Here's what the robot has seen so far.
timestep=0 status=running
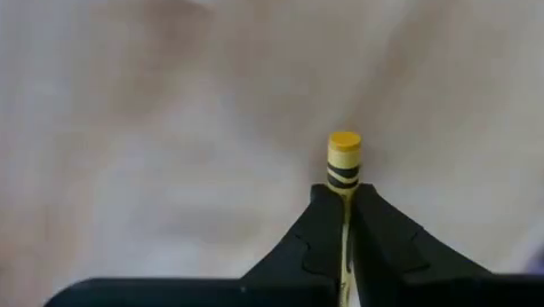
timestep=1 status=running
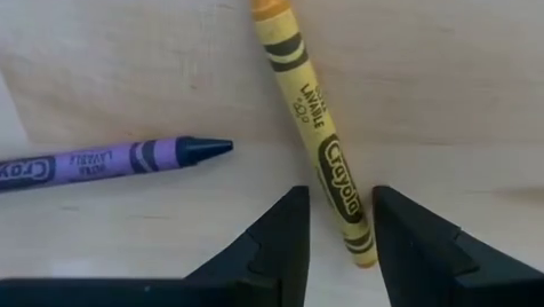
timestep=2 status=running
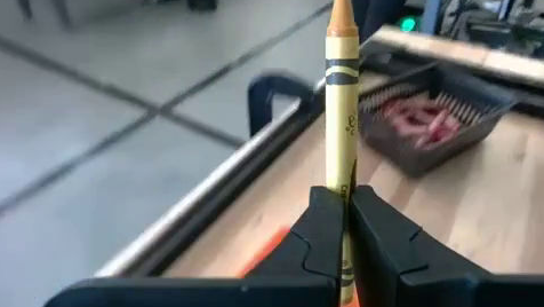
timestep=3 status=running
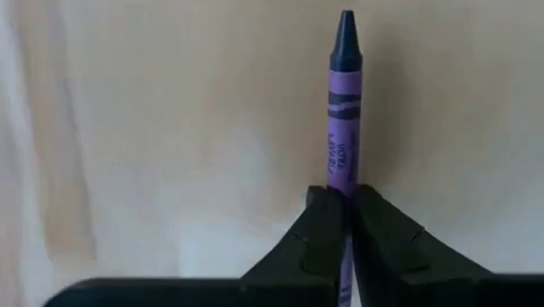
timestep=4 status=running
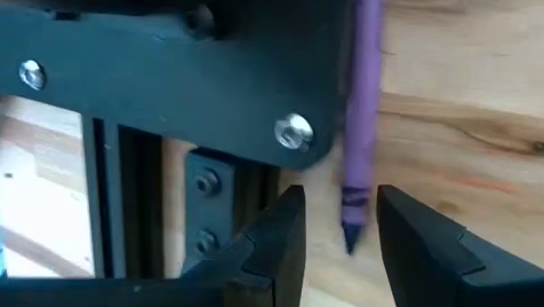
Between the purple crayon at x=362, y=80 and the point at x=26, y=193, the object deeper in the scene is the point at x=26, y=193.
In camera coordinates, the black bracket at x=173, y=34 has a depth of 10.2 centimeters.
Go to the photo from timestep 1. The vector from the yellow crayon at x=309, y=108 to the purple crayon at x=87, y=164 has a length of 5.9 centimeters.
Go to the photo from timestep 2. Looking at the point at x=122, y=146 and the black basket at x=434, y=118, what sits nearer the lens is the black basket at x=434, y=118.
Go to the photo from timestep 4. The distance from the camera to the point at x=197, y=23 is 9.7 centimeters.
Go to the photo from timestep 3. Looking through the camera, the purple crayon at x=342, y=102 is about 8.9 centimeters away.
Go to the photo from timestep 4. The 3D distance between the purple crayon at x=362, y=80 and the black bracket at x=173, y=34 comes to 5.3 centimeters.
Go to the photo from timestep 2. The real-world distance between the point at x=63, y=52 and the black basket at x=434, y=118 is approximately 296.1 centimeters.
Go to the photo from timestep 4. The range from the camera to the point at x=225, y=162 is 11.1 centimeters.
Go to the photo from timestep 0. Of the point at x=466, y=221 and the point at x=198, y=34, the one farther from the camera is the point at x=466, y=221.
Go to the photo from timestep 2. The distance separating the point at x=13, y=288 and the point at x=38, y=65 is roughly 179.4 centimeters.
